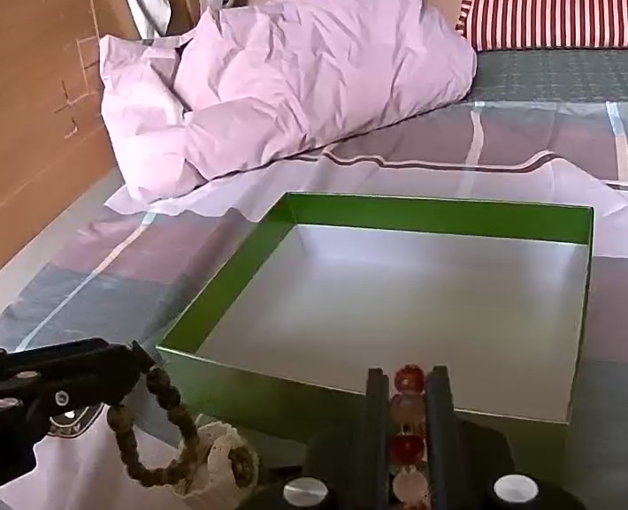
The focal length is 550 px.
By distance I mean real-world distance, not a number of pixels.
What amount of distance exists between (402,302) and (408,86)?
1.287 feet

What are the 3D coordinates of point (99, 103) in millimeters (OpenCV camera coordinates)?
(-339, -228, 777)

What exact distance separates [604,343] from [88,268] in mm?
565

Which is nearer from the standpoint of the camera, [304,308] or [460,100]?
[304,308]

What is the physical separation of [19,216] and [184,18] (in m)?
0.49

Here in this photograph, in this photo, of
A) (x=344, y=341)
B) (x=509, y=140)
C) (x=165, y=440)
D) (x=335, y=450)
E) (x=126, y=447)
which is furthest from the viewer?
(x=509, y=140)

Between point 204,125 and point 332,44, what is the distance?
8.47 inches

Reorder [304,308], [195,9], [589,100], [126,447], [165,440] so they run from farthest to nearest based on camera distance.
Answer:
1. [195,9]
2. [589,100]
3. [304,308]
4. [165,440]
5. [126,447]

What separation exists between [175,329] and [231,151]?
0.36 m

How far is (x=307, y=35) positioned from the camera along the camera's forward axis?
74.7 centimetres

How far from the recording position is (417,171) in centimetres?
63.3

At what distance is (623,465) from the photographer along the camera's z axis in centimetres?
27.4

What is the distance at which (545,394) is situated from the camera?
0.33m

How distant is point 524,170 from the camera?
0.58 m

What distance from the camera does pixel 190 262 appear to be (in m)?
0.57

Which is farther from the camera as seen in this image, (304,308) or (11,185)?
(11,185)

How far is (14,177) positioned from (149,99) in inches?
8.68

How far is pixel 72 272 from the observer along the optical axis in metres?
0.64

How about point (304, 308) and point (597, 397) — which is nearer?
point (597, 397)

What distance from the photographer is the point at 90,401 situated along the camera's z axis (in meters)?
0.17

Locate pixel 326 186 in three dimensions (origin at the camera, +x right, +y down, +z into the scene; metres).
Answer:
(0.015, -0.083, 0.652)

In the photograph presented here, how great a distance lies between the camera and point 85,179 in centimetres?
76.1

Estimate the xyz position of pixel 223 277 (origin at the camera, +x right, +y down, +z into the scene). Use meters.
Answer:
(-0.073, 0.017, 0.431)
